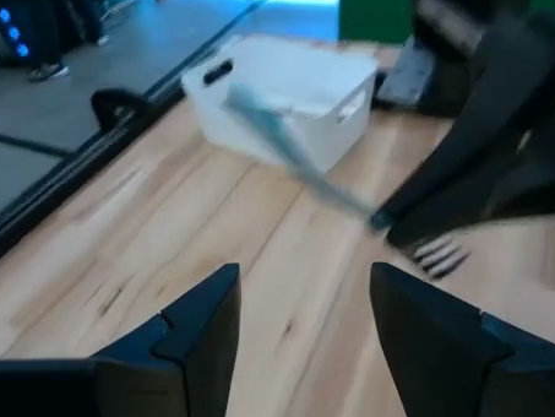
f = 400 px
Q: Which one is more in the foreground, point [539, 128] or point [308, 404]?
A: point [539, 128]
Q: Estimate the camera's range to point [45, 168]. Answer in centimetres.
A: approx. 199.7 cm
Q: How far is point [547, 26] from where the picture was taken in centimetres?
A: approx. 13.9 cm
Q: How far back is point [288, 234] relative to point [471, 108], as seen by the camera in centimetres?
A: approx. 23.3 cm
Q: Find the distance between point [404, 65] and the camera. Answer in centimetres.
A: approx. 52.6 cm
